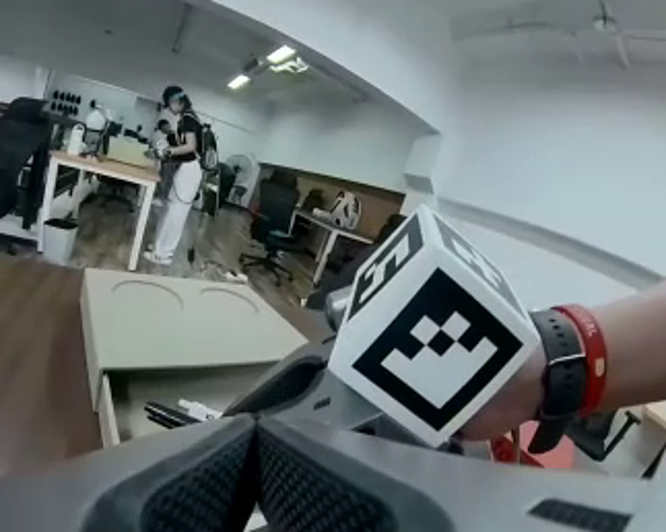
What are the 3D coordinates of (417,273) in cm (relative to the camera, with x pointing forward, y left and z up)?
(11.8, -3.1, -0.3)

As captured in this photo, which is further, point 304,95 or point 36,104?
point 304,95

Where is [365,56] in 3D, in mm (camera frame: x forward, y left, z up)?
(2360, -347, 1720)

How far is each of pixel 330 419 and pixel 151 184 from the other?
2132 mm

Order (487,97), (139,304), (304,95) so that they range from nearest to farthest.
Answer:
(139,304)
(487,97)
(304,95)

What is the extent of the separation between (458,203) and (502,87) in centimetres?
120.2

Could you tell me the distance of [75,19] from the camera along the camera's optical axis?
9.684 ft

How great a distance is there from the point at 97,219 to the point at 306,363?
337.4 centimetres

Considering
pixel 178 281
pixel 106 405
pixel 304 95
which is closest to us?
pixel 106 405

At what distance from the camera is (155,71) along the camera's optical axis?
3.939m

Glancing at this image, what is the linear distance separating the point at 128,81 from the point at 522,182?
17.670 feet

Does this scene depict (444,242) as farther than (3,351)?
No

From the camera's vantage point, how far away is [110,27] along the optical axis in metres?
3.301

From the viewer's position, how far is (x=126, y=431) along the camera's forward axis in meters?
0.176

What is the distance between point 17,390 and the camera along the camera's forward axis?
150 mm

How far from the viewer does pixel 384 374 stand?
0.122m

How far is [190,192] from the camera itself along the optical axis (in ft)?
7.584

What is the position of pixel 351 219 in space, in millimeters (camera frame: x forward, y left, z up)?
(3609, -219, 530)

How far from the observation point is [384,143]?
155.31 inches

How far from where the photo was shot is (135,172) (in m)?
1.807

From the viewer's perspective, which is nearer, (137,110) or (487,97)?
(487,97)

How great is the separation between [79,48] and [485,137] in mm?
5638

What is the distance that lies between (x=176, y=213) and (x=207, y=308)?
229.6cm
